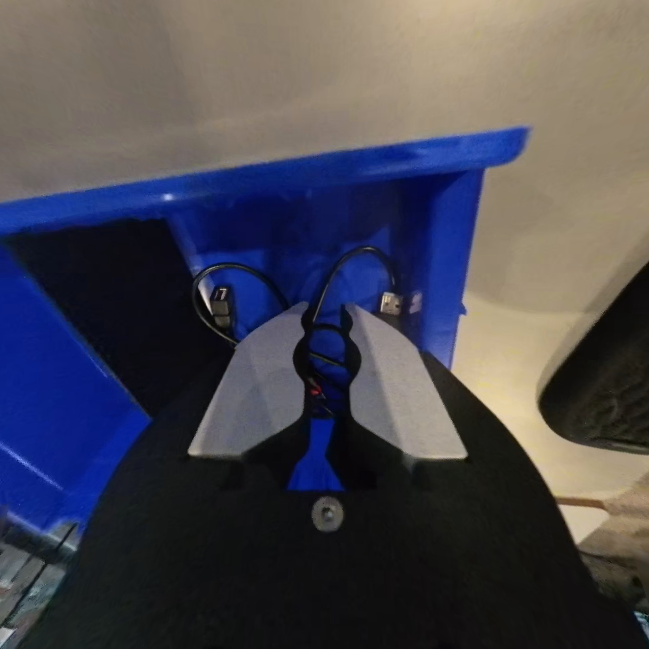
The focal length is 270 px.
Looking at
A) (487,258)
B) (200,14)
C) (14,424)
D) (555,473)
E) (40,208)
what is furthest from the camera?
(555,473)

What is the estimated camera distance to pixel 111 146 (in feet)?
0.47

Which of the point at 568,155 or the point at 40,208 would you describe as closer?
the point at 40,208

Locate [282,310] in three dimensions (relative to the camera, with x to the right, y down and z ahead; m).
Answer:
(-0.028, -0.010, 0.184)

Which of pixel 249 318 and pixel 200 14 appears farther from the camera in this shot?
pixel 249 318

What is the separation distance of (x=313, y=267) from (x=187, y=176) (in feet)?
0.37

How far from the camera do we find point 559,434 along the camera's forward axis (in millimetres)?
204

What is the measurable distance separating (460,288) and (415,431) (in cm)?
6.8

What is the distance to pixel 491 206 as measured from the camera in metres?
0.14

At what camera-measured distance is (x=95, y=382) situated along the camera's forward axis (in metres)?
0.24

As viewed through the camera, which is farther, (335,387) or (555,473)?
(555,473)

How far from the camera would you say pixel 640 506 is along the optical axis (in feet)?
4.93

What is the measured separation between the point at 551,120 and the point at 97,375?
1.147 ft

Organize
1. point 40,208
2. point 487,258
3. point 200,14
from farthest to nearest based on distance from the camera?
point 487,258 > point 200,14 > point 40,208

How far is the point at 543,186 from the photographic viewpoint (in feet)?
0.43

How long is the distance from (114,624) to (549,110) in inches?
7.77

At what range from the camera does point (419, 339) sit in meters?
0.13

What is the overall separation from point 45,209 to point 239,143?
0.336 ft

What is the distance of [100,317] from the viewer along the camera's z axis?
110mm

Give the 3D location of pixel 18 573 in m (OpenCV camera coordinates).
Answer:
(-3.497, 2.847, 3.114)

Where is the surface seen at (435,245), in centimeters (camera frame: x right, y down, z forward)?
(4.2, -3.0, 10.3)

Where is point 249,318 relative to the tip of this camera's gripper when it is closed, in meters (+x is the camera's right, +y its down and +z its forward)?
(-0.053, 0.005, 0.047)

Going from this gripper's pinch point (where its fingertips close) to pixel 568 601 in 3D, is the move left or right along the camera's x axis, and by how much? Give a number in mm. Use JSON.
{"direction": "right", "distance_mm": 37}

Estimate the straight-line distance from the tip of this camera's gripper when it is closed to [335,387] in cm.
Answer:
9.4

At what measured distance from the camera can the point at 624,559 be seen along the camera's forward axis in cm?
187.7

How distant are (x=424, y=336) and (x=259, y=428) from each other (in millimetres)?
89

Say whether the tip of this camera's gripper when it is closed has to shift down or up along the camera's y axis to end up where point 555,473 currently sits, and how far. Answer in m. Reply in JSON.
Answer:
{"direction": "down", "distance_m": 0.151}
